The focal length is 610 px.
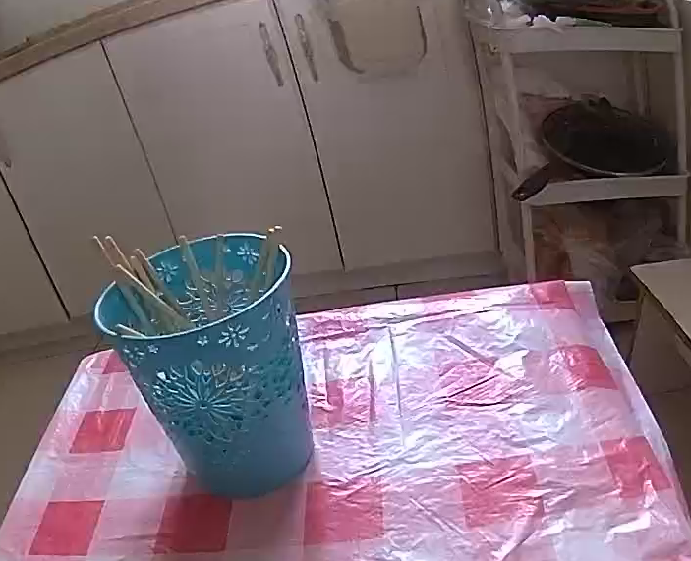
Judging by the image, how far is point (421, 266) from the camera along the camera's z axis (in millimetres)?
1440

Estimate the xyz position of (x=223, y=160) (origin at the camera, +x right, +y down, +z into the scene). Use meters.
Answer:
(-0.256, -0.270, 1.304)

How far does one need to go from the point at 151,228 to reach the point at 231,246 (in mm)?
1023

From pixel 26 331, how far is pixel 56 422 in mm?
1183

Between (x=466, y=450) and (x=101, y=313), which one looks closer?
(x=101, y=313)

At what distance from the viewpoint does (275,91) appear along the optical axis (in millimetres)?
1231

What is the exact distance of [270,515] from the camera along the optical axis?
0.401 meters

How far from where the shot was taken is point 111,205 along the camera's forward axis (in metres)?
1.353

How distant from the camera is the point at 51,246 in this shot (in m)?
1.400

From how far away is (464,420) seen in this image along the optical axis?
0.457 metres

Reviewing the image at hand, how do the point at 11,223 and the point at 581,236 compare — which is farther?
the point at 11,223

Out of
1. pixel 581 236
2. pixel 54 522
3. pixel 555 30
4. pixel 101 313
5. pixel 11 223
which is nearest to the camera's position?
pixel 101 313

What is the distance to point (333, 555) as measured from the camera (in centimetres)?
36.3

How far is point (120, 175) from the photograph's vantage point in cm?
131.4

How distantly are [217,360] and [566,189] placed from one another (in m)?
0.868

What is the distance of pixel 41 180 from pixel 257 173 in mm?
517

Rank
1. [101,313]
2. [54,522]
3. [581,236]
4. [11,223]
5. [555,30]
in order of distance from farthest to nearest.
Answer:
[11,223] > [581,236] > [555,30] > [54,522] > [101,313]

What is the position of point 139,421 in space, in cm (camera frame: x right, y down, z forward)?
(-18.6, 12.6, 51.3)

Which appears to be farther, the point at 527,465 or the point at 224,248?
the point at 224,248

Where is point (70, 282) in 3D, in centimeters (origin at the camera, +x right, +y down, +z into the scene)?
(-70.2, -1.5, 145.6)

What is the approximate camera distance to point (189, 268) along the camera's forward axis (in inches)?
17.23

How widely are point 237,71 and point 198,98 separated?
105 mm
